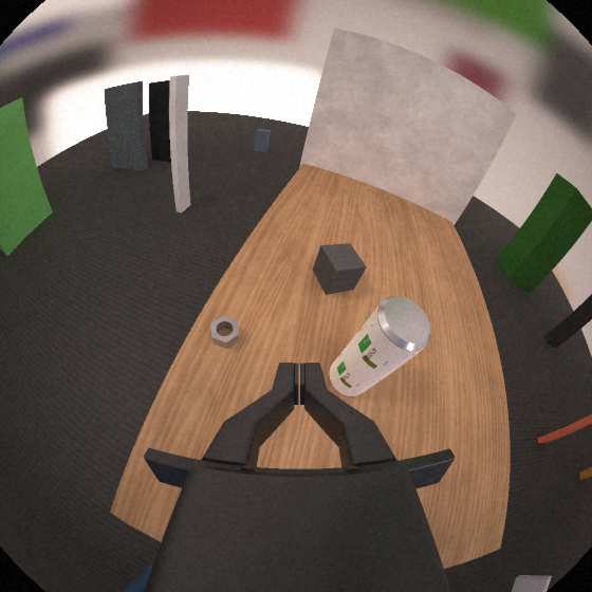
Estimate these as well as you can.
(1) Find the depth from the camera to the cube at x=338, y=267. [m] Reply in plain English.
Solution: The cube at x=338, y=267 appears at a camera distance of 0.322m.
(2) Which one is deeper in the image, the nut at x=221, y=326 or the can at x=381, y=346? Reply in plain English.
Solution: Between the can at x=381, y=346 and the nut at x=221, y=326, the one lying at greater depth is the nut.
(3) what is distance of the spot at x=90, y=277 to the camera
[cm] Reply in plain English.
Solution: The spot at x=90, y=277 has a depth from the camera of 95.7cm.
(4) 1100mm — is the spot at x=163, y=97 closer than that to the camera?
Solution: No.
